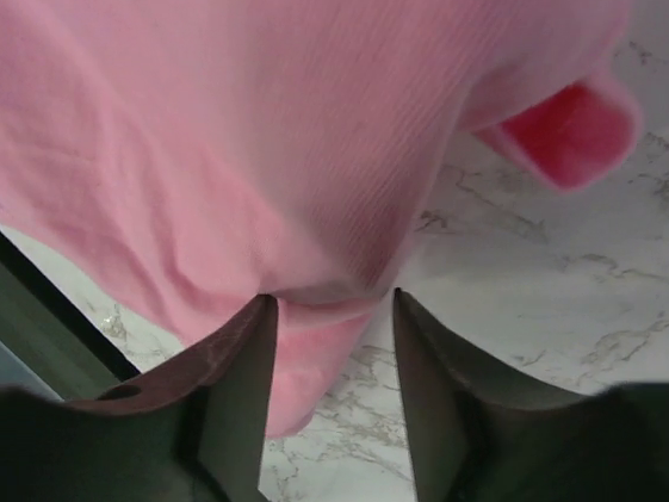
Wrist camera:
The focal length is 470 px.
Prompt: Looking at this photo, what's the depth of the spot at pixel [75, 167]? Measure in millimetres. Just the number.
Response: 170

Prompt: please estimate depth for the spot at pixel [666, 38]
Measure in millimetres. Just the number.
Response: 94

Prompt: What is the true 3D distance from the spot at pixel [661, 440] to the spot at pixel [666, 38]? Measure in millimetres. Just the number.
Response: 97

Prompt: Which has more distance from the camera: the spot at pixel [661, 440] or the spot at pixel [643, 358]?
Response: spot at pixel [643, 358]

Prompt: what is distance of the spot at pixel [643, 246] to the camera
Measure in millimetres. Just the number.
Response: 122

